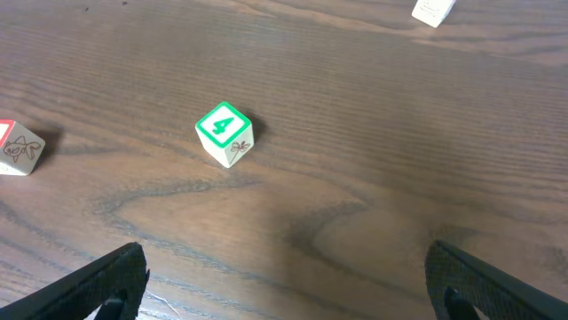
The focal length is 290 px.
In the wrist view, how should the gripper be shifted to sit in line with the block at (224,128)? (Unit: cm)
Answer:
4.0 cm left, 0.7 cm up
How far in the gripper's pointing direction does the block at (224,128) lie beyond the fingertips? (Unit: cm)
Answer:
11.8 cm
